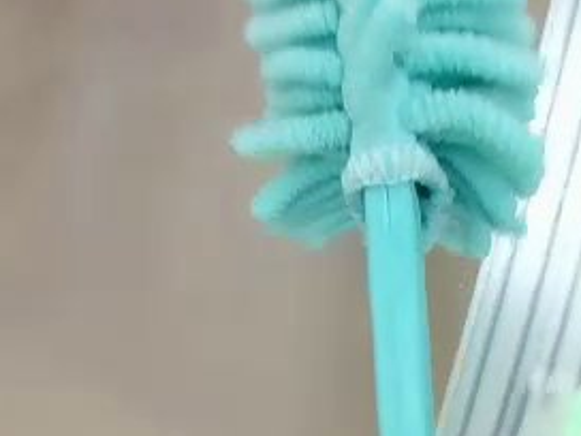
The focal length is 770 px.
Q: What depth would a depth sensor at the camera report for point (139,30)? No need to be exact.
A: 523 millimetres
Q: What distance separates point (488,377) from point (139,30)? No need to be exact.
A: 400 millimetres
Q: What is the distance between point (317,383) and point (122,304), measured point to point? No need to be exact.
A: 144 millimetres
